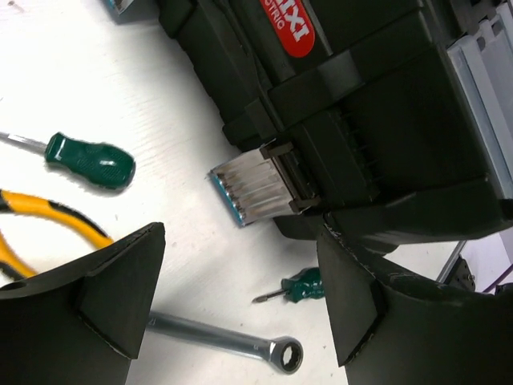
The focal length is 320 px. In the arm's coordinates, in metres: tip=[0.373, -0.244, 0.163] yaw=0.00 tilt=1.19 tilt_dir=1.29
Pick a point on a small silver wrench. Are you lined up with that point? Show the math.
Small silver wrench: pixel (282, 352)
Going straight down, the gripper lands at: (145, 245)
Offset right in the picture ≈ 0.146 m
Offset up in the picture ≈ -0.105 m
Picture right, in the arm's axes = (cos(yaw), sin(yaw)) = (cos(0.00), sin(0.00)) = (1.000, 0.000)
Picture up, in the arm's axes = (-sin(yaw), cos(yaw)) = (0.000, 1.000)
Move = offset right * picture right + offset up * picture up = 0.146 * (1.000, 0.000) + (-0.105) * (0.000, 1.000) = (0.146, -0.105) m
New position = tip + move = (0.373, -0.244) + (0.146, -0.105) = (0.519, -0.349) m
Length of the move = sqrt(0.146^2 + (-0.105)^2) = 0.180 m
Lined up (within 0.02 m)? 0.180 >= 0.02, so no
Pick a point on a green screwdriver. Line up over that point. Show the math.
Green screwdriver: pixel (102, 164)
Going straight down, the gripper lands at: (145, 245)
Offset right in the picture ≈ -0.046 m
Offset up in the picture ≈ 0.055 m
Picture right, in the arm's axes = (cos(yaw), sin(yaw)) = (cos(0.00), sin(0.00)) = (1.000, 0.000)
Picture up, in the arm's axes = (-sin(yaw), cos(yaw)) = (0.000, 1.000)
Move = offset right * picture right + offset up * picture up = -0.046 * (1.000, 0.000) + 0.055 * (0.000, 1.000) = (-0.046, 0.055) m
New position = tip + move = (0.373, -0.244) + (-0.046, 0.055) = (0.327, -0.189) m
Length of the move = sqrt((-0.046)^2 + 0.055^2) = 0.072 m
Already lined up (within 0.02 m)? 0.072 >= 0.02, so no
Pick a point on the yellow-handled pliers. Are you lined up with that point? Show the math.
Yellow-handled pliers: pixel (18, 204)
Going straight down, the gripper lands at: (145, 245)
Offset right in the picture ≈ -0.092 m
Offset up in the picture ≈ 0.022 m
Picture right, in the arm's axes = (cos(yaw), sin(yaw)) = (cos(0.00), sin(0.00)) = (1.000, 0.000)
Picture up, in the arm's axes = (-sin(yaw), cos(yaw)) = (0.000, 1.000)
Move = offset right * picture right + offset up * picture up = -0.092 * (1.000, 0.000) + 0.022 * (0.000, 1.000) = (-0.092, 0.022) m
New position = tip + move = (0.373, -0.244) + (-0.092, 0.022) = (0.281, -0.222) m
Length of the move = sqrt((-0.092)^2 + 0.022^2) = 0.095 m
Lined up (within 0.02 m)? 0.095 >= 0.02, so no
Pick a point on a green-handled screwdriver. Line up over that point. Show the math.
Green-handled screwdriver: pixel (305, 285)
Going straight down, the gripper lands at: (145, 245)
Offset right in the picture ≈ 0.164 m
Offset up in the picture ≈ -0.037 m
Picture right, in the arm's axes = (cos(yaw), sin(yaw)) = (cos(0.00), sin(0.00)) = (1.000, 0.000)
Picture up, in the arm's axes = (-sin(yaw), cos(yaw)) = (0.000, 1.000)
Move = offset right * picture right + offset up * picture up = 0.164 * (1.000, 0.000) + (-0.037) * (0.000, 1.000) = (0.164, -0.037) m
New position = tip + move = (0.373, -0.244) + (0.164, -0.037) = (0.537, -0.281) m
Length of the move = sqrt(0.164^2 + (-0.037)^2) = 0.168 m
Already lined up (within 0.02 m)? 0.168 >= 0.02, so no
